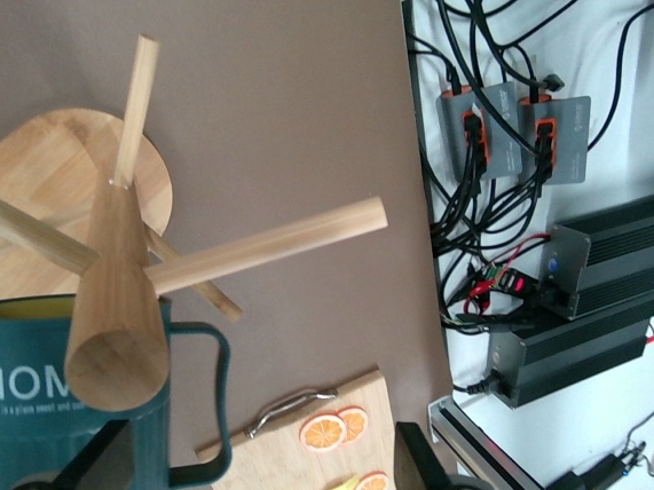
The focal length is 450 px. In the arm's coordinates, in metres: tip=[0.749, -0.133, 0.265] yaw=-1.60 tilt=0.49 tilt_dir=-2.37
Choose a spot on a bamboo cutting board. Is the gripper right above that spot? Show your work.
Bamboo cutting board: pixel (273, 472)
Going straight down, the gripper lands at: (169, 235)
Error right in the picture ≈ 0.081 m
Error up in the picture ≈ -0.310 m
Picture right, in the arm's axes = (cos(yaw), sin(yaw)) = (cos(-1.60), sin(-1.60)) = (-0.029, -1.000)
Picture up, in the arm's axes = (-sin(yaw), cos(yaw)) = (1.000, -0.029)
Move = error right · picture right + error up · picture up = 0.081 · (-0.029, -1.000) + (-0.310) · (1.000, -0.029) = (-0.312, -0.072) m
New position = tip + move = (0.749, -0.133) + (-0.312, -0.072) = (0.437, -0.205) m
Distance to move = √((-0.312)² + (-0.072)²) = 0.320 m
Lined up (within 0.02 m)? 0.320 ≥ 0.02, so no
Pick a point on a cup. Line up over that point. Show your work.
Cup: pixel (26, 424)
Going straight down, the gripper lands at: (169, 235)
Error right in the picture ≈ -0.075 m
Error up in the picture ≈ 0.023 m, ignoring height (the point only appears below the landing spot because of the viewpoint)
Picture right, in the arm's axes = (cos(yaw), sin(yaw)) = (cos(-1.60), sin(-1.60)) = (-0.029, -1.000)
Picture up, in the arm's axes = (-sin(yaw), cos(yaw)) = (1.000, -0.029)
Move = error right · picture right + error up · picture up = -0.075 · (-0.029, -1.000) + 0.023 · (1.000, -0.029) = (0.025, 0.074) m
New position = tip + move = (0.749, -0.133) + (0.025, 0.074) = (0.774, -0.059) m
Distance to move = √(0.025² + 0.074²) = 0.078 m
Already lined up (within 0.02 m)? 0.078 ≥ 0.02, so no
